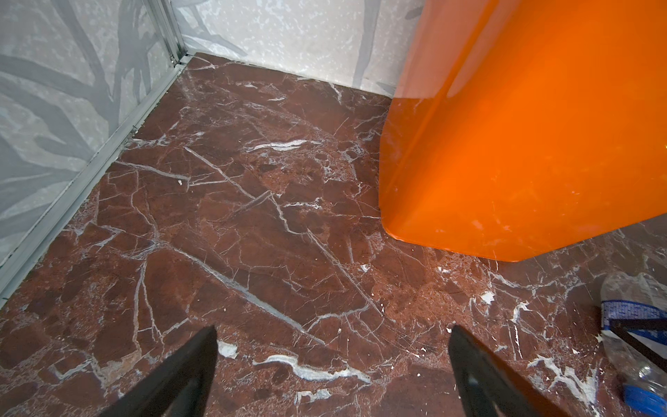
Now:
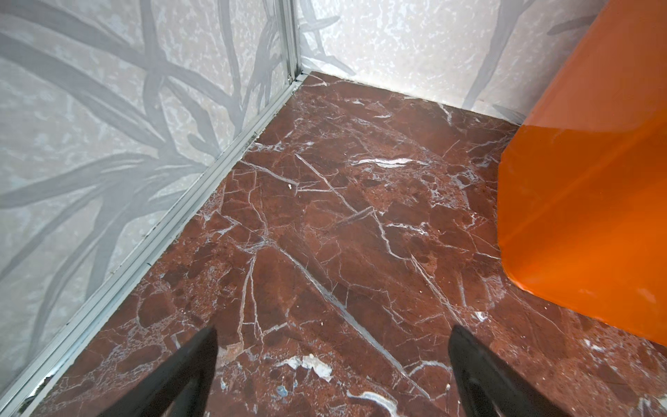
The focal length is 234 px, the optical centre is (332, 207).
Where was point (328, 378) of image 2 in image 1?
[234, 356]
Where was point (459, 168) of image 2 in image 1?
[348, 144]
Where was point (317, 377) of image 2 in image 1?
[223, 357]
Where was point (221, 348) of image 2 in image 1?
[115, 362]
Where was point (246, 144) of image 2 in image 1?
[123, 141]
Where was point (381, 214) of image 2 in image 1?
[279, 196]
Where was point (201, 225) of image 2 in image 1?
[72, 240]
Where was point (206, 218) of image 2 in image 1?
[78, 232]
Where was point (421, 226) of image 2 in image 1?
[315, 202]
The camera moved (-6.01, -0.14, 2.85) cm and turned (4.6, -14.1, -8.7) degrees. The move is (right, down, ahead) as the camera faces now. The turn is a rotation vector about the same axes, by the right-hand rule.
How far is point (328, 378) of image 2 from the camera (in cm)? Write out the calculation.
In image 1: (234, 356)
Lens distortion: small, but non-square pixels can throw off triangulation
Depth ≈ 22.6 cm
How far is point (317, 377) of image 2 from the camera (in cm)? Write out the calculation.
In image 1: (223, 357)
Lens distortion: small, but non-square pixels can throw off triangulation
Depth ≈ 22.6 cm
